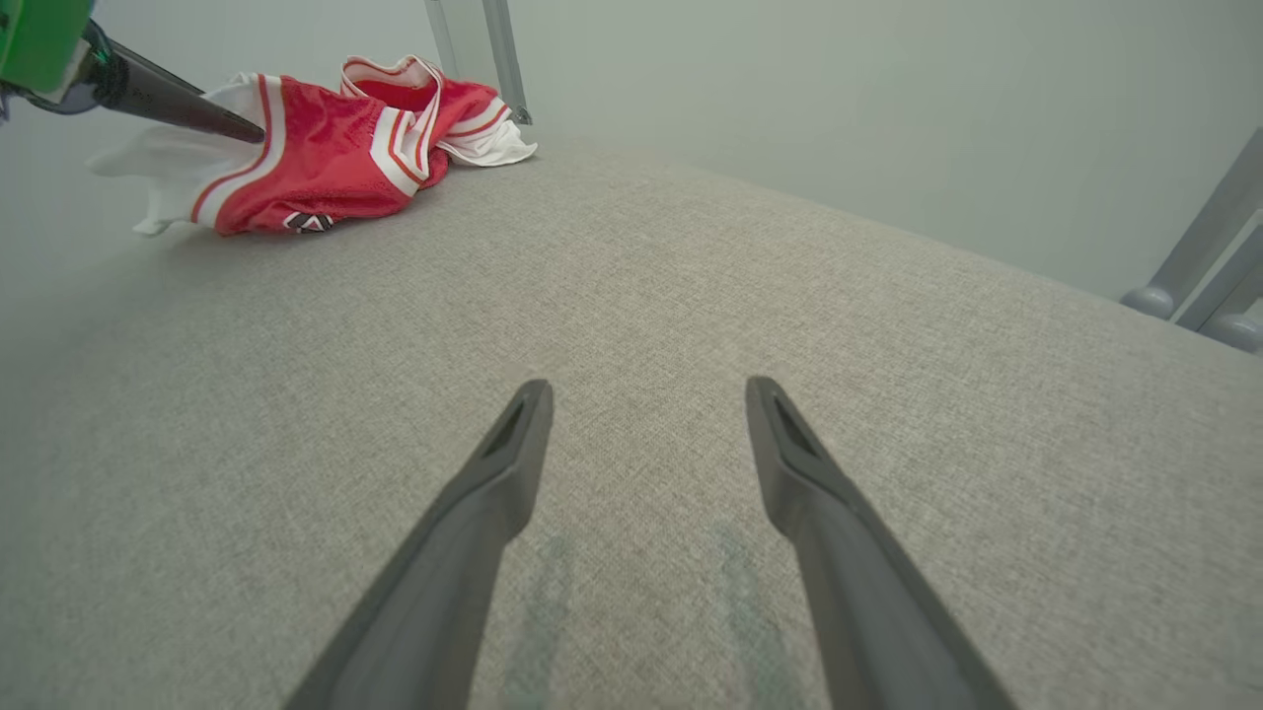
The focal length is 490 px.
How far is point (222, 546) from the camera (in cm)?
15.3
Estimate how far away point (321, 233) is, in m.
0.309
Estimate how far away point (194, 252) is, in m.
0.311
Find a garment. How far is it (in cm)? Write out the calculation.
Location: (357, 146)
Endpoints: (300, 82), (323, 230)
Apparent size = √((323 - 300)² + (230 - 82)²) = 150 px
True size ≈ 9.4 cm
Depth = focal length × true size / apparent size = 490 × 9.4 / 150 = 30.7 cm
